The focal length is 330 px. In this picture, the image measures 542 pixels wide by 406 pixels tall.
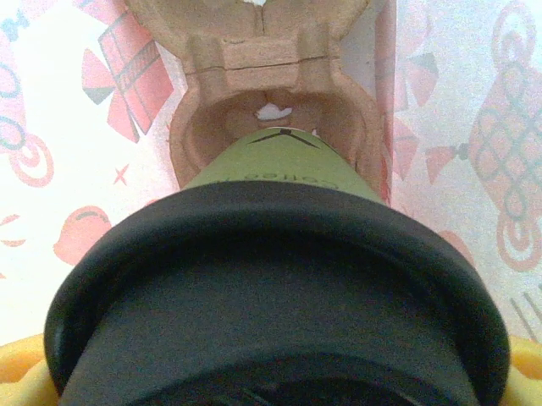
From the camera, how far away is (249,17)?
162 millimetres

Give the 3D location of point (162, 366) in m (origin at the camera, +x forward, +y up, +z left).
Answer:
(0.046, -0.022, 0.015)

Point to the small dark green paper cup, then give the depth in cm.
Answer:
(279, 165), 8.9 cm

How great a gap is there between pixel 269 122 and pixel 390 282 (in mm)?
134

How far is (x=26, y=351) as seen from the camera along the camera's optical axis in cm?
7.0

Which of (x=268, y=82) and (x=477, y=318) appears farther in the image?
(x=268, y=82)

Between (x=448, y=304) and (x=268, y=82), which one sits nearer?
(x=448, y=304)

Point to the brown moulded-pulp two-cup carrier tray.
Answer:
[262,59]

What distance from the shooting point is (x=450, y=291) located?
0.205 ft

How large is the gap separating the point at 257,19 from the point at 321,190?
0.135 metres

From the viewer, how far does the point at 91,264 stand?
0.060 m

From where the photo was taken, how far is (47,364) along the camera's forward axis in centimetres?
6.8

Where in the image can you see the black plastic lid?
[271,279]

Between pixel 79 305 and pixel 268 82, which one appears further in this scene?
pixel 268 82

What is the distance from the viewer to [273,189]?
0.198 ft

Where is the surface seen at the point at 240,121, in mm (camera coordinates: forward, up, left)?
(173, 44, 16)

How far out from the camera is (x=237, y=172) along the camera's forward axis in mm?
87

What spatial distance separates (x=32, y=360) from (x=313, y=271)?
62 millimetres

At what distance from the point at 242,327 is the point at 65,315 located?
0.041 m

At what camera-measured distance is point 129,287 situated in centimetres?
6.3
